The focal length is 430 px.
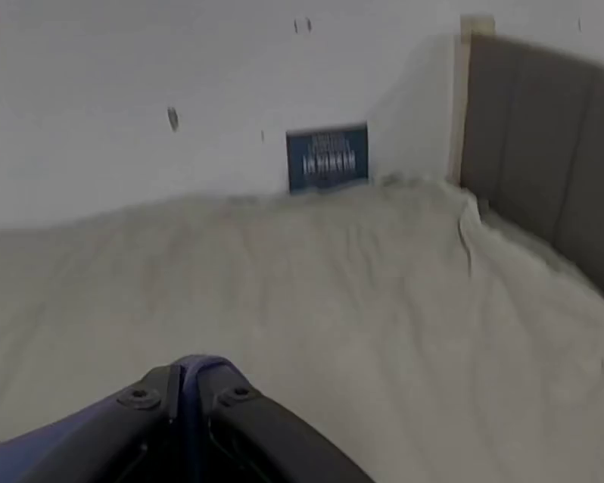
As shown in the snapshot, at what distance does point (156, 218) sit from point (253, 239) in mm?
216

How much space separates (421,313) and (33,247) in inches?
26.64

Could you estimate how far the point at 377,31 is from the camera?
79.0cm

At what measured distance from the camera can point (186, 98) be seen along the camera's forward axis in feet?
2.533

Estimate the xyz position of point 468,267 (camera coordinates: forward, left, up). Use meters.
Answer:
(0.602, -0.240, -0.042)

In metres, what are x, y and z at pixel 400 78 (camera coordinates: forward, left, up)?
(0.852, -0.218, 0.330)

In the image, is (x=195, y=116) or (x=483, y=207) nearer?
(x=483, y=207)

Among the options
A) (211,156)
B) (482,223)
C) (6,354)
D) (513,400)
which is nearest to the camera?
(513,400)

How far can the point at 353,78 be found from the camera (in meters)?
0.829

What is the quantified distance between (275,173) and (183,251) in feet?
0.978

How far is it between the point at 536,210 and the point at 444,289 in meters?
0.213

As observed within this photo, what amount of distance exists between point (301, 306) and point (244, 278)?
0.106 m

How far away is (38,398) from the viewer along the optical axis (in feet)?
1.349

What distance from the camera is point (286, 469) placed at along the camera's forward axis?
0.068 meters

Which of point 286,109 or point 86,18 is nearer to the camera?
point 86,18

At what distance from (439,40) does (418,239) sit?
1.468 feet

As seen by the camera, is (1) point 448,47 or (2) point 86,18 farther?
(1) point 448,47

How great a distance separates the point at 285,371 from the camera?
47.1 cm

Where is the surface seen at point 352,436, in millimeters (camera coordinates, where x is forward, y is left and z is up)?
(399, -56, -189)

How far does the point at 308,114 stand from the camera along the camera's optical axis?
2.780ft

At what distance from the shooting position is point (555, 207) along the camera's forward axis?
58.1 centimetres

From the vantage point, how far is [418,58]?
0.838 metres

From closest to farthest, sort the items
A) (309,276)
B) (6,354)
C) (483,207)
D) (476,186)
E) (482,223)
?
(6,354) < (309,276) < (482,223) < (483,207) < (476,186)
